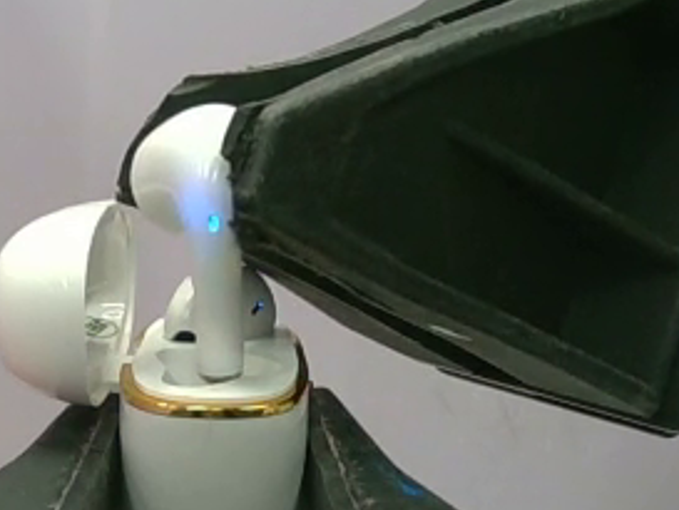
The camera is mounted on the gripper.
Query: please estimate depth for the point at column 244, row 406
Report lengths in mm. Digits only.
Result: 108
Query: please estimate depth for the point at column 406, row 498
Report lengths in mm. Digits only.
Result: 98
Query: please estimate depth for the point at column 78, row 120
Report lengths in mm. Digits only.
Result: 765
Query: please estimate depth for the point at column 406, row 264
Report lengths in mm. Digits only.
Result: 126
Query: please estimate depth for the point at column 431, row 210
Report lengths in mm. Digits only.
Result: 130
Query: please estimate depth for the point at column 172, row 33
Report lengths in mm. Digits only.
Result: 731
